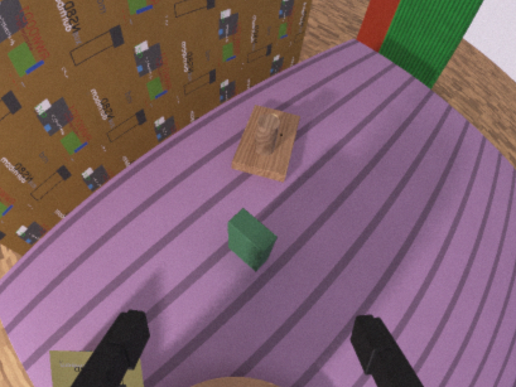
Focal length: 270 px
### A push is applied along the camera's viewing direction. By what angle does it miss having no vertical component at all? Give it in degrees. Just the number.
60

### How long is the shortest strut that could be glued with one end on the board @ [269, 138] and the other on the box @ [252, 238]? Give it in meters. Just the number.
0.089

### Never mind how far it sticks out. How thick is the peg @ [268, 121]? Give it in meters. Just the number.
0.027

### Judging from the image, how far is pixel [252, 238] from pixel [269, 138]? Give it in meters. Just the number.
0.143

